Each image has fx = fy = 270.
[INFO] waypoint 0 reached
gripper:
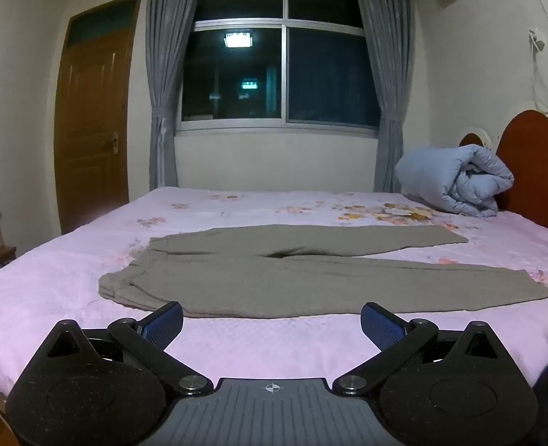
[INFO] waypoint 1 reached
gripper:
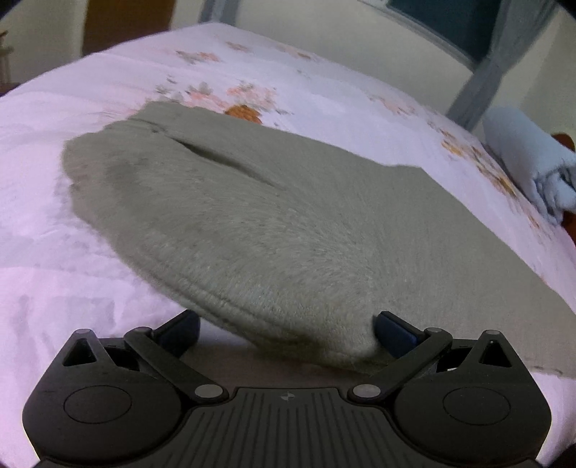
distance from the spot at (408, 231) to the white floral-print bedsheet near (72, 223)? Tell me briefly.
Roughly 0.9 feet in a straight line.

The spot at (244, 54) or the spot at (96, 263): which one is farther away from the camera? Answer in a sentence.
The spot at (244, 54) lies farther out.

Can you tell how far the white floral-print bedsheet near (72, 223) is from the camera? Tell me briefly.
Somewhere near 0.5 feet.

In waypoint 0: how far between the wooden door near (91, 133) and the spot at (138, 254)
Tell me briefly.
Roughly 6.3 feet in a straight line.

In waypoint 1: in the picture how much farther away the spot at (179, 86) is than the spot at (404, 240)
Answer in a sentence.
The spot at (179, 86) is farther by 0.3 feet.

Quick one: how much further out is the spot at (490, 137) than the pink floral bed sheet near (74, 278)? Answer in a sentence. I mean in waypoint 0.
I'd say 2.6 feet.

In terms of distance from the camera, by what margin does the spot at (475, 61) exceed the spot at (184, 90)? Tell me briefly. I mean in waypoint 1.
2.7 feet, approximately.

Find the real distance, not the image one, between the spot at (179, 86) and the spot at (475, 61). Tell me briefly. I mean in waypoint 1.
Estimated: 6.4 feet.

